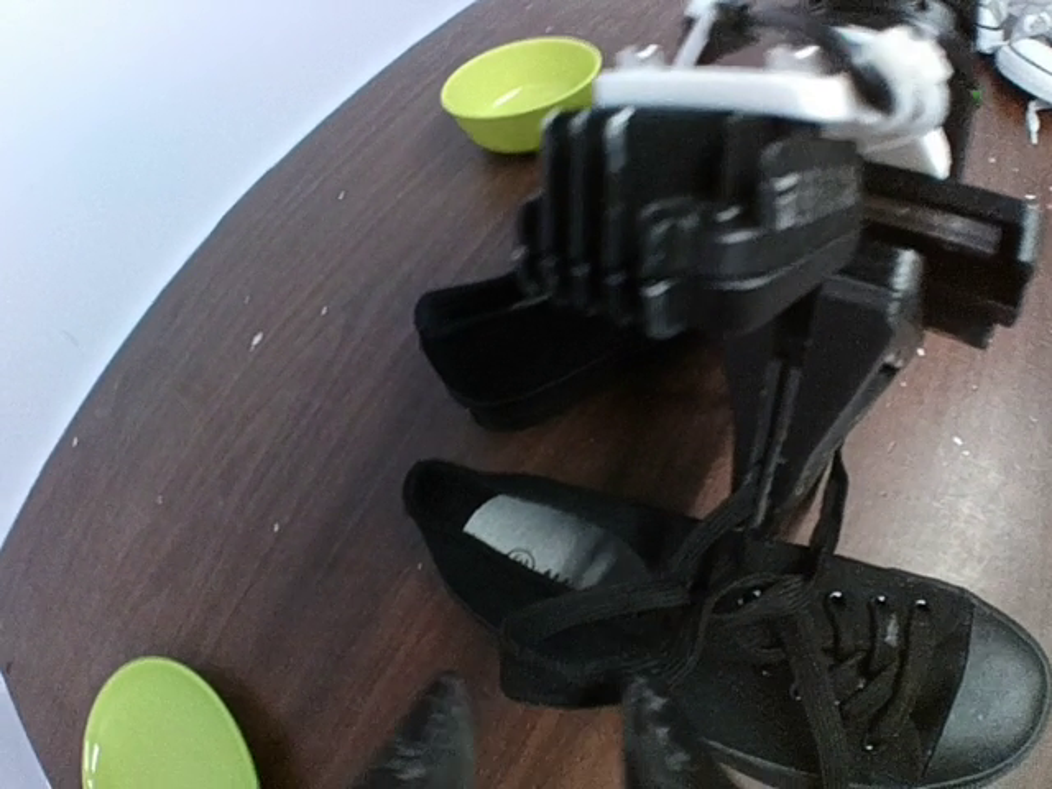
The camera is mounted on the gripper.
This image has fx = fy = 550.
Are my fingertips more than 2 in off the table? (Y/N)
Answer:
Y.
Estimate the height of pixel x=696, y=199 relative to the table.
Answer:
It's 7.5 in up.
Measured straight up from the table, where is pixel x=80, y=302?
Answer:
It's 2.0 in up.
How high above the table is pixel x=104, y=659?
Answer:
Its height is 0.0 in.
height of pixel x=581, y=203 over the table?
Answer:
It's 7.4 in up.
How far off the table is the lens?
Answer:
It's 9.0 in up.
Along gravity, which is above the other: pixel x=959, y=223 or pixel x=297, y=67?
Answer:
Pixel x=959, y=223 is higher.
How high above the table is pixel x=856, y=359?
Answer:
Its height is 4.9 in.
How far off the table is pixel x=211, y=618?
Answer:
Its height is 0.0 in.
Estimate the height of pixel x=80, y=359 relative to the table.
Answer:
Its height is 0.7 in.
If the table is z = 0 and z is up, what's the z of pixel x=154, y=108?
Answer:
It's 4.8 in up.
